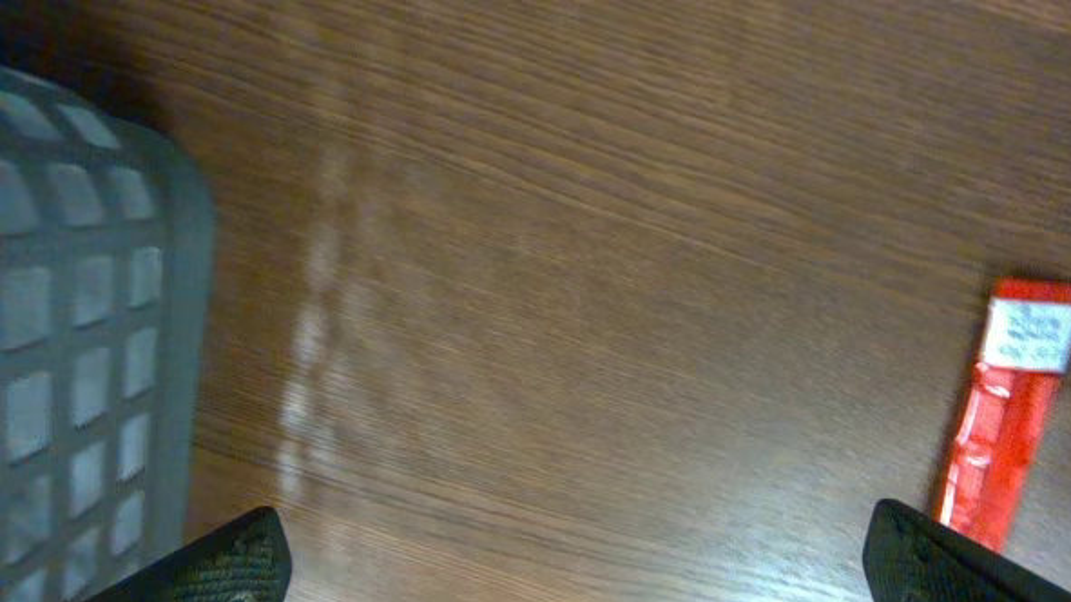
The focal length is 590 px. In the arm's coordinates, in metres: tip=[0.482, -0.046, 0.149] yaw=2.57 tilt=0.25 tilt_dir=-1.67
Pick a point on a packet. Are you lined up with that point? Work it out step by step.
Packet: pixel (1013, 417)
Spot straight below the gripper: (622, 323)
Offset right in the image ≈ 0.157 m
Offset up in the image ≈ -0.032 m
Image right, in the arm's axes = (cos(yaw), sin(yaw)) = (cos(2.57), sin(2.57)) = (-0.841, 0.541)
Image up, in the arm's axes = (-sin(yaw), cos(yaw)) = (-0.541, -0.841)
Move = offset right × image right + offset up × image up = 0.157 × (-0.841, 0.541) + (-0.032) × (-0.541, -0.841) = (-0.115, 0.112) m
Target = tip + move = (0.482, -0.046) + (-0.115, 0.112) = (0.367, 0.066) m
Distance to move = √((-0.115)² + 0.112²) = 0.161 m
Lined up (within 0.02 m)? 0.161 ≥ 0.02, so no
